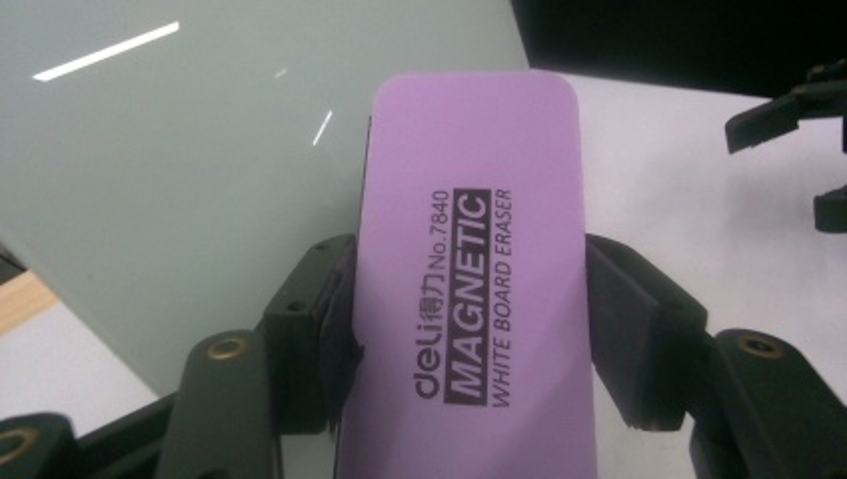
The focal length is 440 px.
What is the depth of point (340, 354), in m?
0.07
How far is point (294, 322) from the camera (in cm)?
6.5
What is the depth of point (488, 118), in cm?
9.0
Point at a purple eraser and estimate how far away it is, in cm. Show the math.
Position in the image: (468, 408)
Edge pixels: (358, 275), (584, 275)
Apparent size = 584 - 358 = 226 px
Real size ≈ 4.3 cm
Depth = focal length × real size / apparent size = 440 × 4.3 / 226 = 8.4 cm
